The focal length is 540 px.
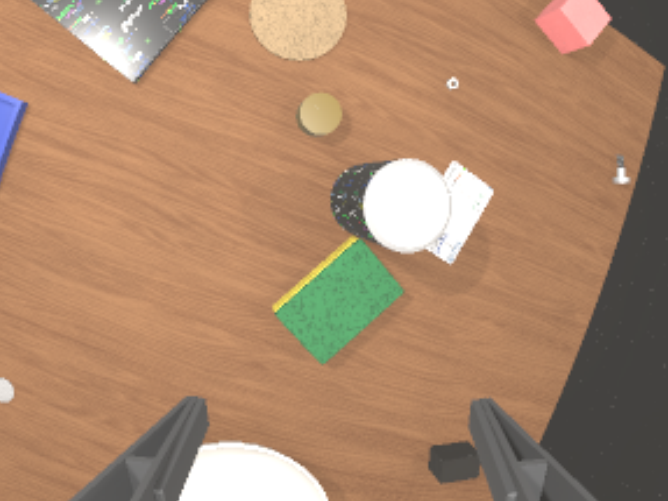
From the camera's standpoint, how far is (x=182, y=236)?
17.97 inches

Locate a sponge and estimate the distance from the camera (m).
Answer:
[338,299], 0.462 m

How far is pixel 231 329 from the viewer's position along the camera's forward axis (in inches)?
18.72

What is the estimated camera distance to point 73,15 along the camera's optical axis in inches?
15.68

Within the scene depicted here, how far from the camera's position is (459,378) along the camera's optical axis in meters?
0.530

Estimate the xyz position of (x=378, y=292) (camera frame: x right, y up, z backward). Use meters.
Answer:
(0.039, -0.037, -0.469)

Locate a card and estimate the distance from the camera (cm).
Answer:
[464, 210], 50.7 cm

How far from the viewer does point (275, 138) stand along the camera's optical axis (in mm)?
463

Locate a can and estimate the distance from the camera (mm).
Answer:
(392, 203), 365 mm

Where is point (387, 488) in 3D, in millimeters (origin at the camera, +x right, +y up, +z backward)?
(54, -252, -530)

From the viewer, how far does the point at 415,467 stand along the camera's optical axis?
0.534 m

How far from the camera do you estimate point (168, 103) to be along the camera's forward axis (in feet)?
1.441

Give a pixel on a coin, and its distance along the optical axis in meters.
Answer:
(3, 390), 0.434 meters

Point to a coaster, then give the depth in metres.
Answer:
(296, 15), 0.448 metres

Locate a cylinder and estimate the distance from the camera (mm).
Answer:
(320, 115), 443 mm

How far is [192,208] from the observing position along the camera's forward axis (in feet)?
1.494

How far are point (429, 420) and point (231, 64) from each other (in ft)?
1.297
